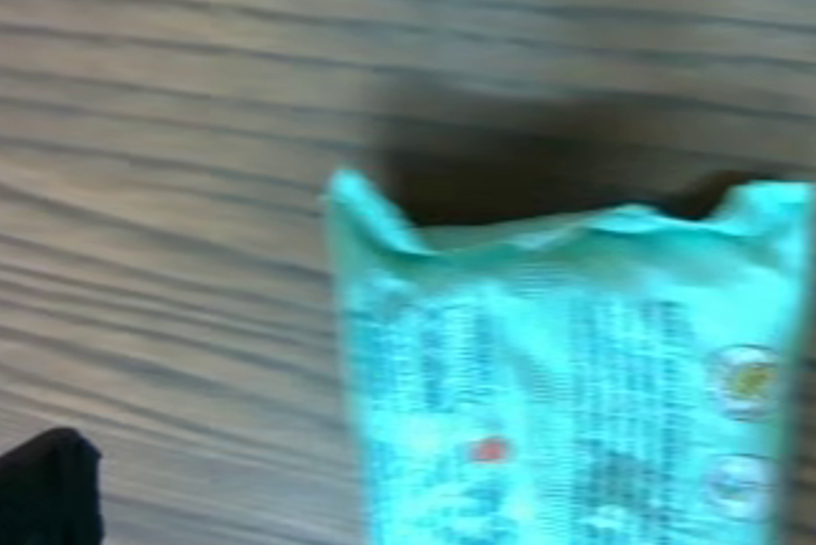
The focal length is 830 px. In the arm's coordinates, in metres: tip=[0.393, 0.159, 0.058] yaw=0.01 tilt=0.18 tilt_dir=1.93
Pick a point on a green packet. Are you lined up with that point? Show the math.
Green packet: at (576, 343)
Going straight down, the gripper lands at: (542, 329)
Gap right in the picture: about 0.006 m
Gap up in the picture: about -0.002 m
Picture right, in the arm's axes = (cos(yaw), sin(yaw)) = (cos(0.01), sin(0.01)) = (1.000, 0.010)
Picture up, in the arm's axes = (-sin(yaw), cos(yaw)) = (-0.010, 1.000)
Move = gap right * picture right + gap up * picture up = 0.006 * (1.000, 0.010) + (-0.002) * (-0.010, 1.000) = (0.006, -0.002) m
New position = tip + move = (0.393, 0.159) + (0.006, -0.002) = (0.399, 0.157) m
Distance to move = sqrt(0.006^2 + (-0.002)^2) = 0.006 m
Lined up (within 0.02 m)? 0.006 < 0.02, so yes
